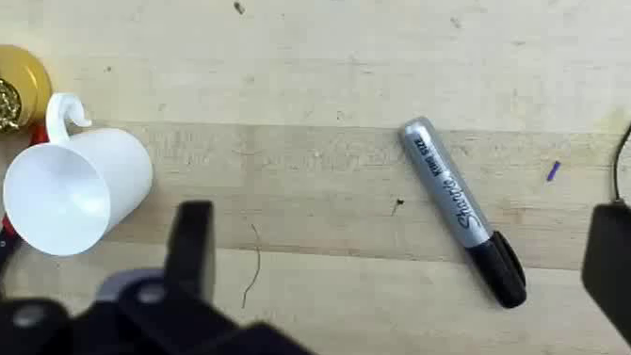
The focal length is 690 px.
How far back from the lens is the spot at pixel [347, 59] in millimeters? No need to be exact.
459 mm
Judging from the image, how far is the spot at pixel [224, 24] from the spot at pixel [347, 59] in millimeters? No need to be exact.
87 mm
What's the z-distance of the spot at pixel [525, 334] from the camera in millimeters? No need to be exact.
489 mm
